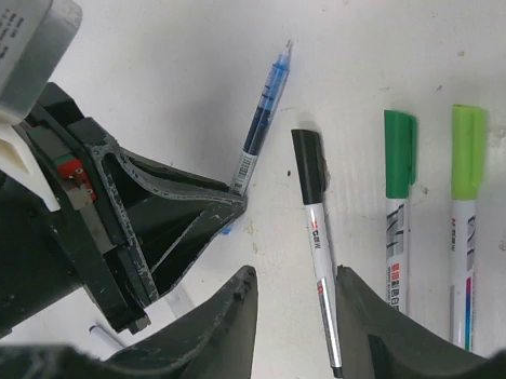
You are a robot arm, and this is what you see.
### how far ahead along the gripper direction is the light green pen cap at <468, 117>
around 6.8 centimetres

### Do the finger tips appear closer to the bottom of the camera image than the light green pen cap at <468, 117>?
yes

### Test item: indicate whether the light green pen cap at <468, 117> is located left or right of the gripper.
right

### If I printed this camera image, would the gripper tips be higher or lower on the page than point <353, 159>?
lower

